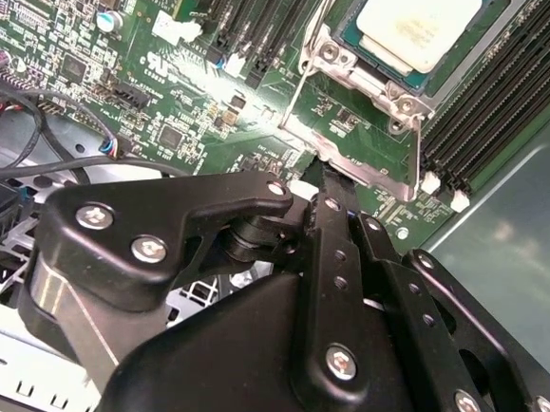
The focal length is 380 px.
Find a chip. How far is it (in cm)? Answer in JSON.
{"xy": [72, 69], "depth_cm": 19.4}
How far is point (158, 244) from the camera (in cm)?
7.2
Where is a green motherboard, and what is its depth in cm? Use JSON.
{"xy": [123, 43], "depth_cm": 18.6}
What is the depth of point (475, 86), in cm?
18.4
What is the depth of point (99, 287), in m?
0.065
